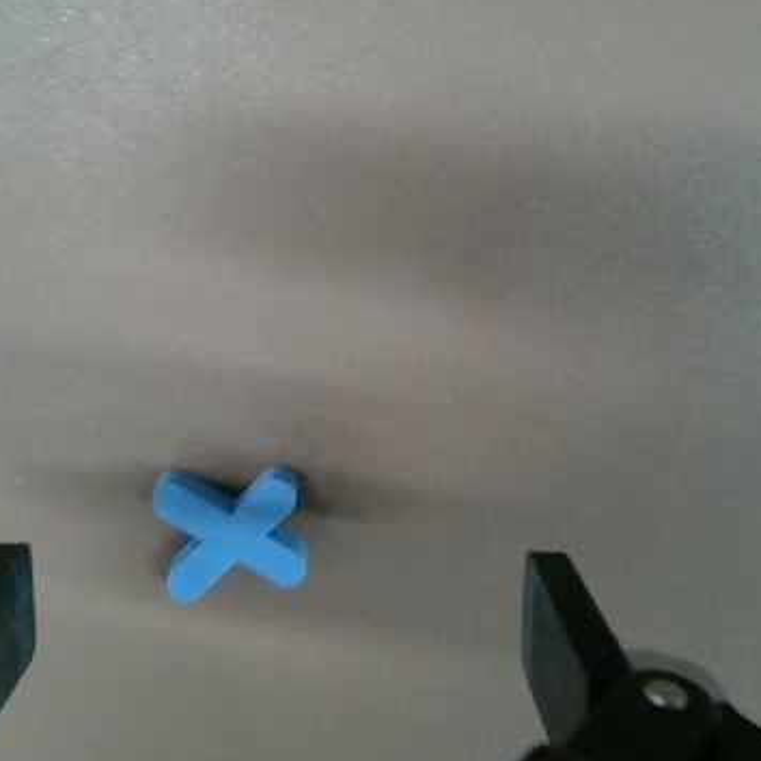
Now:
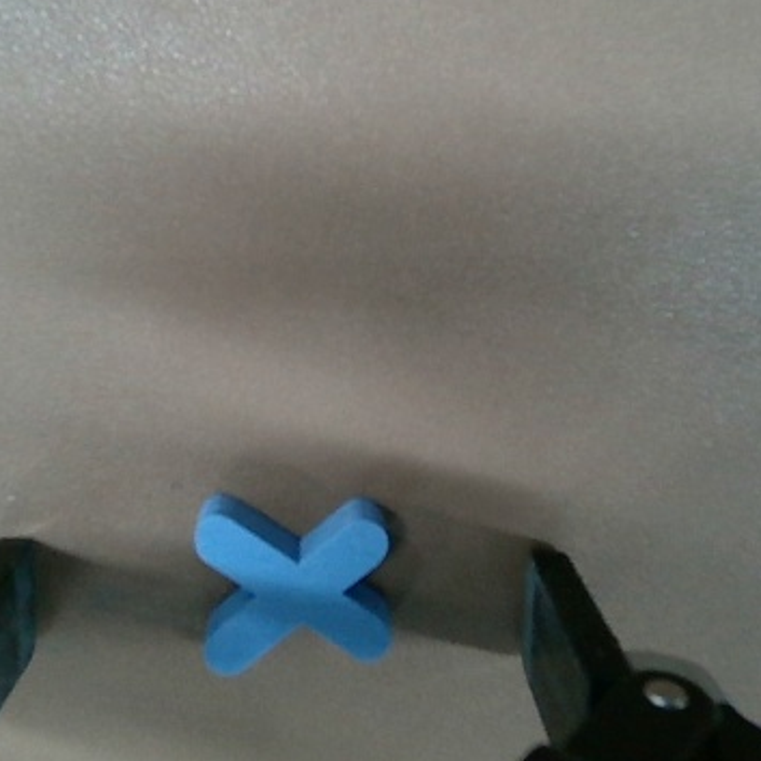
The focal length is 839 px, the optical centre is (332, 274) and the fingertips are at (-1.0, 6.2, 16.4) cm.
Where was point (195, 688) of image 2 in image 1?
[166, 616]
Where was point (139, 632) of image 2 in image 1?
[120, 575]
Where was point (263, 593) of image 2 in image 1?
[208, 539]
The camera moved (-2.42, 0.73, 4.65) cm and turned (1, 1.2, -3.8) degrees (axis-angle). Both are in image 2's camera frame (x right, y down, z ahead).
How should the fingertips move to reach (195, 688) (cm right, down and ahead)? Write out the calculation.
Same point in image 1: (166, 616)
Lens distortion: small
Without the rotation = (166, 616) rotated by (-1, -1.2, 3.8) degrees = (123, 622)
Shift in x = 123 - 195 = -72 px
Pixels from centre = 123 - 332 = -209 px
Depth = (focal length * move right - pixels from centre * move ahead) / shift = (839 * (-2.42) - (-209) * 4.65) / (-72) = (-2030.38 - (-971.85)) / (-72) = -1058.53 / (-72) = 14.7 cm
Right of the camera = (x - centre x) * depth / focal length = (195 - 332) * 14.7 / 839 = -2.4 cm
Down from the camera = (y - centre y) * depth / focal length = (688 - 274) * 14.7 / 839 = 7.3 cm
Offset = (right, down, depth) - fingertips = (-2.4, 7.3, 14.7) - (-1.0, 6.2, 16.4) = (-1.4, 1.1, -1.7) cm
Is that point where the fingertips would close? yes
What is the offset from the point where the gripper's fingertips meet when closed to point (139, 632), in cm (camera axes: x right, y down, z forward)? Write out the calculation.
Same point in image 1: (120, 575)
Lens distortion: small
Without the rotation = (120, 575) rotated by (-1, -1.2, 3.8) degrees = (80, 578)
Shift in x = 80 - 139 = -59 px
Pixels from centre = 80 - 332 = -252 px
Depth = (focal length * move right - pixels from centre * move ahead) / shift = (839 * (-2.42) - (-252) * 4.65) / (-59) = (-2030.38 - (-1171.8)) / (-59) = -858.58 / (-59) = 14.6 cm
Right of the camera = (x - centre x) * depth / focal length = (139 - 332) * 14.6 / 839 = -3.4 cm
Down from the camera = (y - centre y) * depth / focal length = (632 - 274) * 14.6 / 839 = 6.2 cm
Offset = (right, down, depth) - fingertips = (-3.4, 6.2, 14.6) - (-1.0, 6.2, 16.4) = (-2.4, 0.0, -1.8) cm
Is that point where the fingertips would close? maybe
